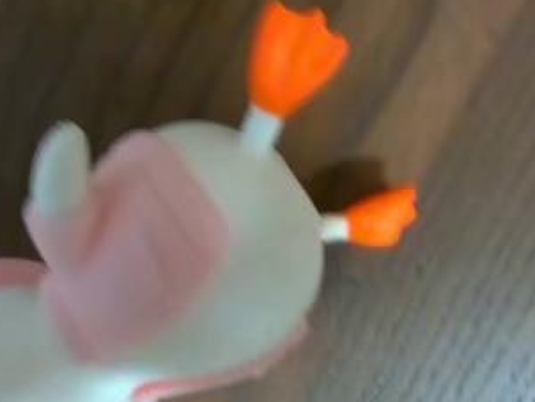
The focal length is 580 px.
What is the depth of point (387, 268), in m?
0.143
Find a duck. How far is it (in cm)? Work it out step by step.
Location: (38, 351)
Edges: (34, 158), (233, 384)
Size in pixels = √((233 - 34)² + (384 - 158)²) = 301 px
True size ≈ 5.7 cm
Depth = focal length × true size / size in pixels = 580 × 5.7 / 301 = 11.0 cm
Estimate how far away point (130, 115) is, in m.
0.145
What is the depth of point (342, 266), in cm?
14.4
